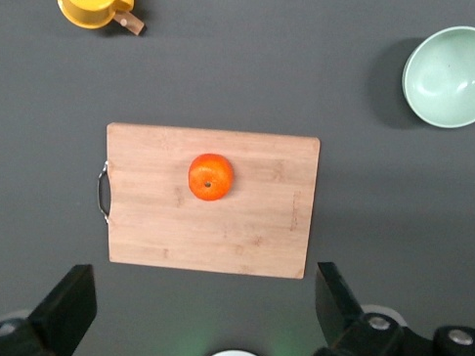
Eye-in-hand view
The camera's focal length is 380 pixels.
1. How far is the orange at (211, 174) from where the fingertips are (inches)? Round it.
15 inches.
